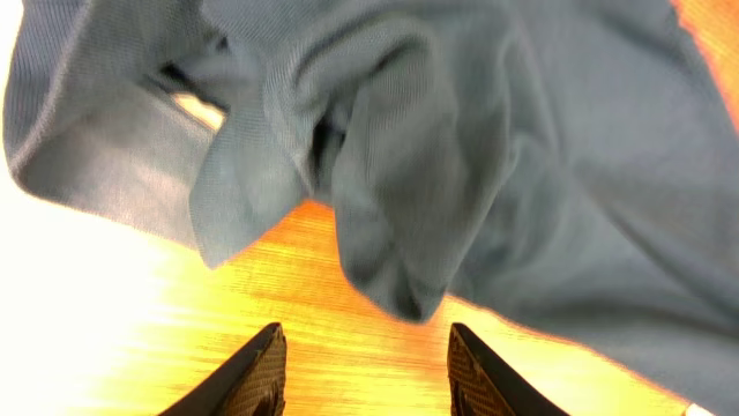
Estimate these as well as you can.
Input: Is the spot at pixel (269, 197) less than 9.3 cm from the camera? Return a boolean.
Output: False
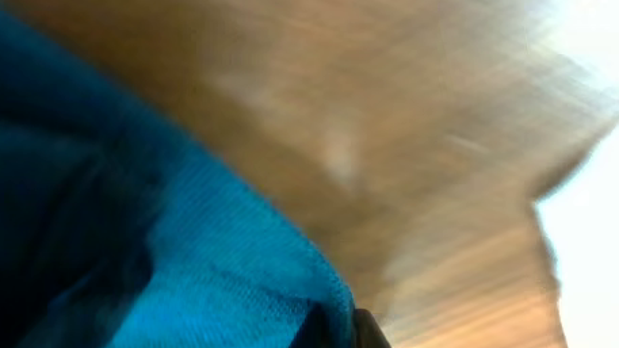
Input: Is the spot at pixel (561, 57) less than 3 cm from the camera? Return a boolean.
Output: False
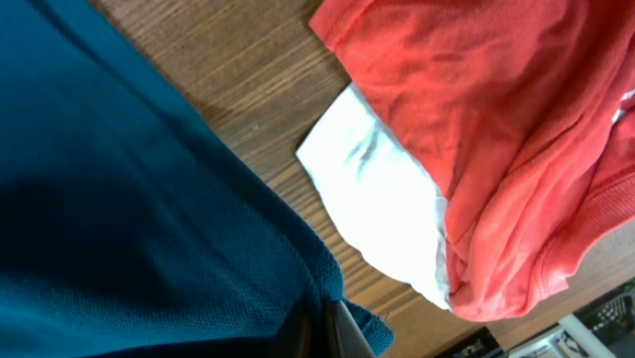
Input: Is the spot at pixel (153, 78) less than 6 cm from the camera? Return a boolean.
Output: False
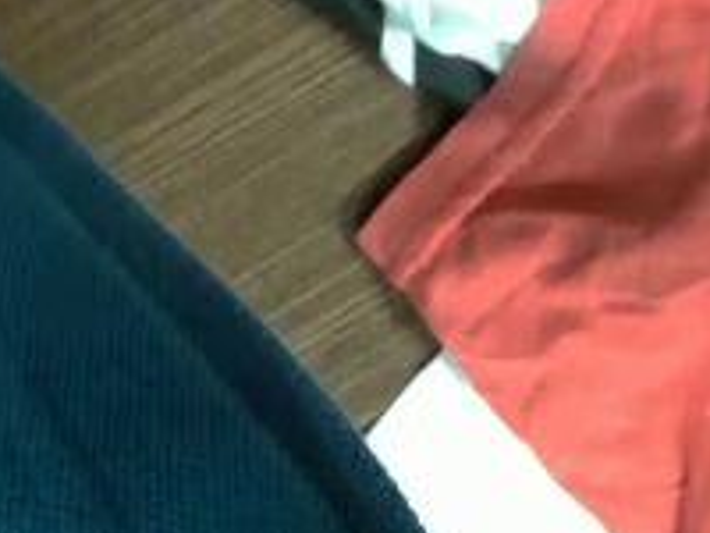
Input: Is the spot at pixel (644, 399) less than 33 cm from the camera? Return a boolean.
Output: True
